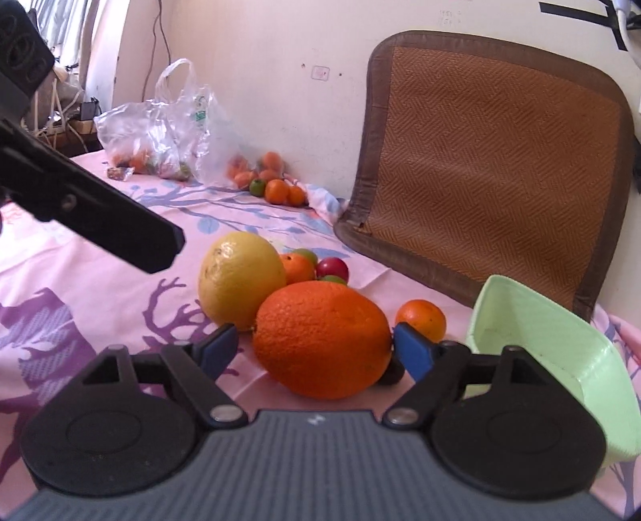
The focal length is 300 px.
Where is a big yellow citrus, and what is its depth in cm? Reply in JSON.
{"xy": [240, 277], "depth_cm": 16.5}
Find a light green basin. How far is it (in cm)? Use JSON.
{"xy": [561, 341], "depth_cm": 20.8}
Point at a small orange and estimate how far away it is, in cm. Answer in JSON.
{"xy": [421, 319], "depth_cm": 20.5}
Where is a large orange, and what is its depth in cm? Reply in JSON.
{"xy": [321, 341], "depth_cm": 13.2}
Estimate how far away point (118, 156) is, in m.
0.424
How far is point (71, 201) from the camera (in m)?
0.067
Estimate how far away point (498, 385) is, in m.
0.063
